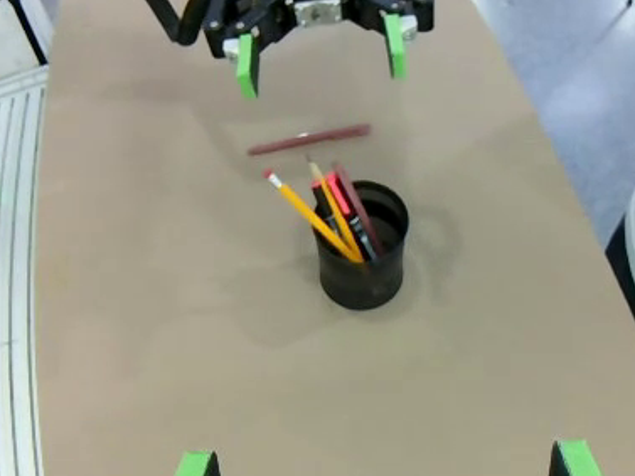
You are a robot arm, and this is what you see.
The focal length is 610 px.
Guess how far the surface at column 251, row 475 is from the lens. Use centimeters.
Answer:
51.0cm
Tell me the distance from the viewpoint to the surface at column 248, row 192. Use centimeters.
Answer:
66.3cm
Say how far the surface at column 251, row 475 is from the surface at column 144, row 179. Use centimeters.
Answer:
35.6cm
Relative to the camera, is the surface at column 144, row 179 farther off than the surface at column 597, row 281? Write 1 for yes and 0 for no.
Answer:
1
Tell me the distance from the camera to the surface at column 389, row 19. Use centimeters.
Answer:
38.2cm
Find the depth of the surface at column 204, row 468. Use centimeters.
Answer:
12.9cm
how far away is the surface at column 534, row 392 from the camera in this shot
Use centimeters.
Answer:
52.5cm
